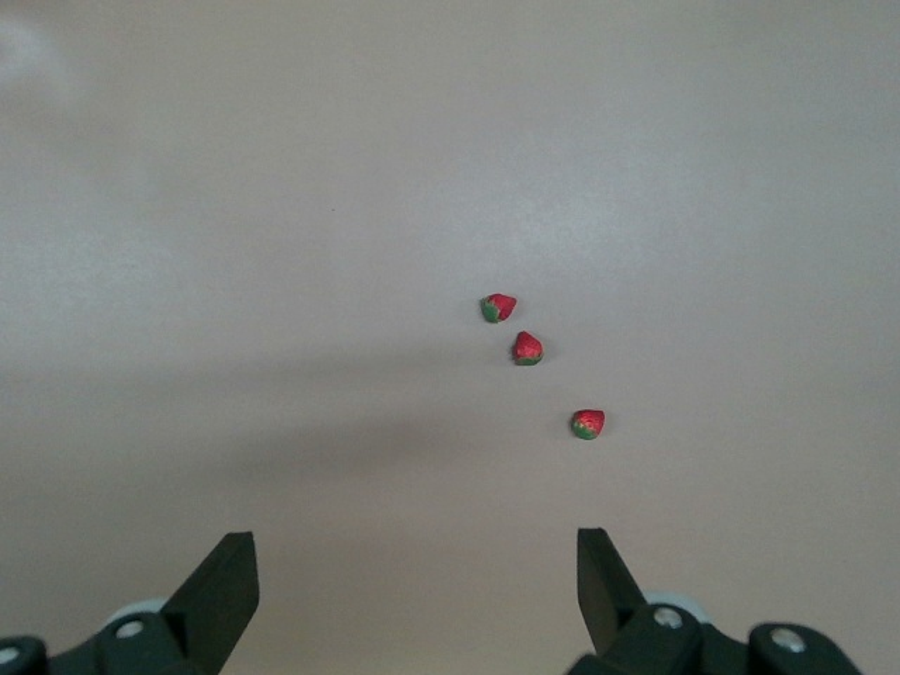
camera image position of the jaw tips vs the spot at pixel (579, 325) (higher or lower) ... Lower
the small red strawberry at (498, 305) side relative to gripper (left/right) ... Right
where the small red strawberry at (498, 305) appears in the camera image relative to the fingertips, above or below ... Above
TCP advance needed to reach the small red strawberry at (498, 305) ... 43.3 cm
